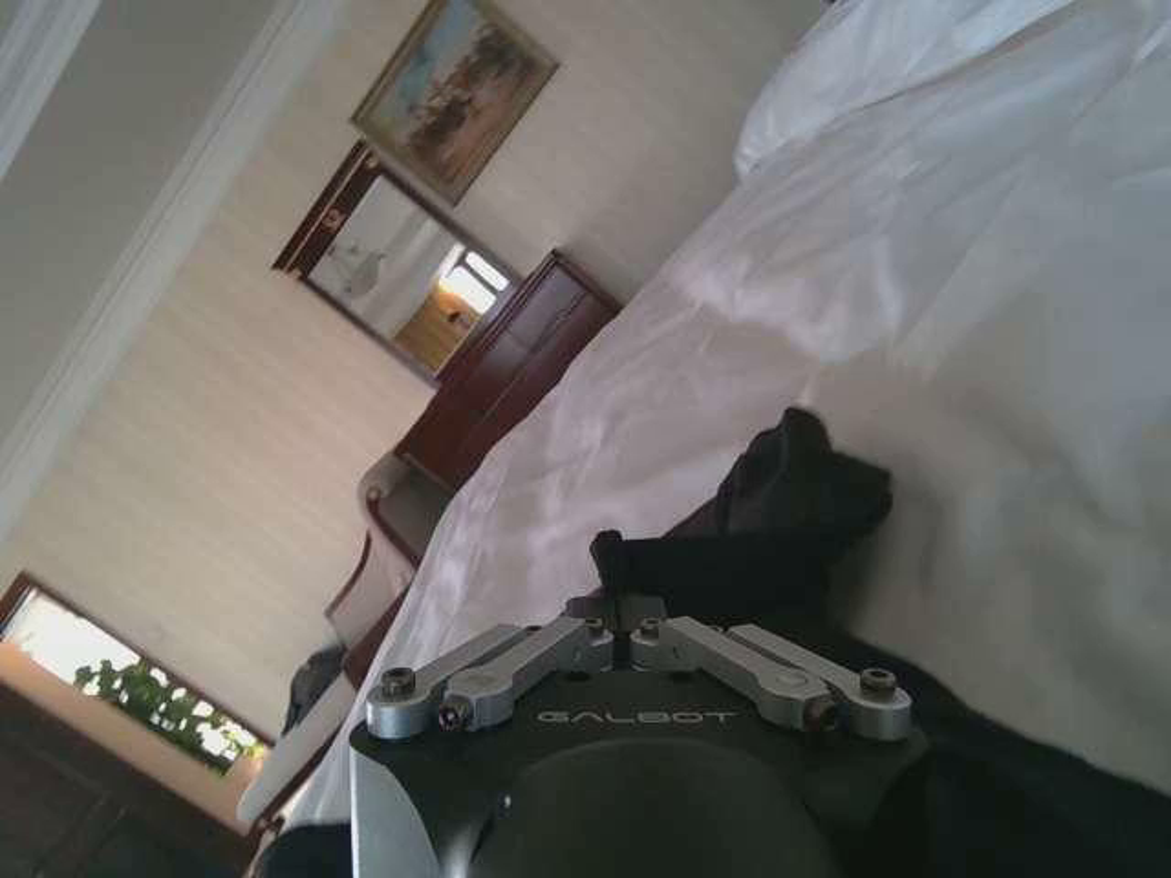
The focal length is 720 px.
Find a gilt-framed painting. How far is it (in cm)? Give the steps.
Location: (465, 74)
Opposite edges: (395, 52), (507, 132)
Size in pixels = sqrt((507 - 395)^2 + (132 - 52)^2) = 138 px
Physical size: about 61.1 cm
Distance from the camera = focal length * physical size / size in pixels = 720 * 61.1 / 138 = 318.8 cm
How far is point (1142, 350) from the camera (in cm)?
19.6
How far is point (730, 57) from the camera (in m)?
3.208
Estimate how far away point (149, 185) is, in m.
3.239
